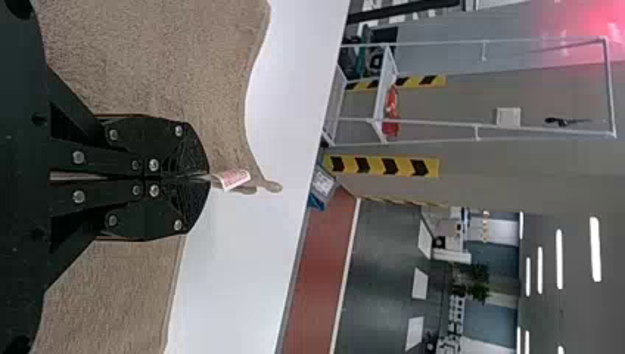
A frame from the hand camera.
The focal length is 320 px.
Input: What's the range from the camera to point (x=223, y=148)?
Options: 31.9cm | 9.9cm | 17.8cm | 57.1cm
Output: 31.9cm
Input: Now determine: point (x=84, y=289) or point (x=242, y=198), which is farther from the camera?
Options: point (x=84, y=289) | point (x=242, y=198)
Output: point (x=242, y=198)
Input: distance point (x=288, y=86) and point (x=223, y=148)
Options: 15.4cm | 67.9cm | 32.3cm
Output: 15.4cm
